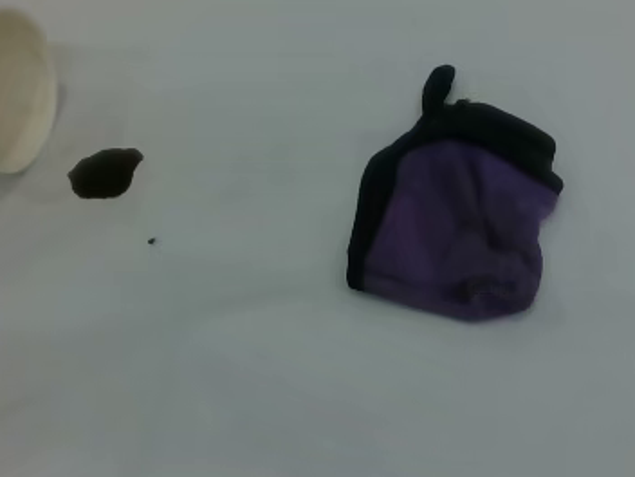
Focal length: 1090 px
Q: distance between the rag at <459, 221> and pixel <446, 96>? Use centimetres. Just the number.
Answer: 10.5
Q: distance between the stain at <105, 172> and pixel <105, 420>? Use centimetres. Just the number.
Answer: 15.7
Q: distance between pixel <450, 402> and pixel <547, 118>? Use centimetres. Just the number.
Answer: 19.0
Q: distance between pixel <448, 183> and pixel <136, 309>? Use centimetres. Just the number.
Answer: 17.5
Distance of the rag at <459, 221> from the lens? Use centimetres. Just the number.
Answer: 56.4
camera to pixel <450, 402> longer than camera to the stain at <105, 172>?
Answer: No.
